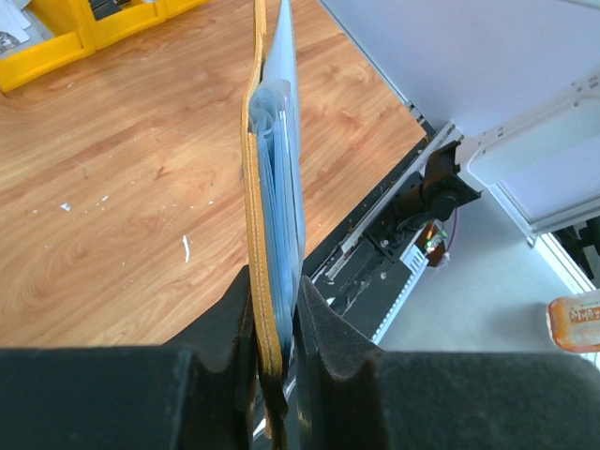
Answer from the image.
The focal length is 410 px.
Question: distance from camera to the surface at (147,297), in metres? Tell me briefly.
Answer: About 0.43 meters from the camera.

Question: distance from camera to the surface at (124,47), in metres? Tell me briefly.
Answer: About 0.53 meters from the camera.

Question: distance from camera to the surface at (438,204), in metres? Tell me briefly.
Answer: About 0.59 meters from the camera.

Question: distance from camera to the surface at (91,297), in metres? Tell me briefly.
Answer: About 0.40 meters from the camera.

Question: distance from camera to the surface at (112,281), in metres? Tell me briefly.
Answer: About 0.42 meters from the camera.

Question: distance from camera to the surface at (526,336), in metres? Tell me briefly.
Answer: About 0.75 meters from the camera.

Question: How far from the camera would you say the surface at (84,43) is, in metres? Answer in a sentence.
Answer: I'd say 0.46 meters.

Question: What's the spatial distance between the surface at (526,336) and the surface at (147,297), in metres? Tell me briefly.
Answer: Approximately 0.67 meters.

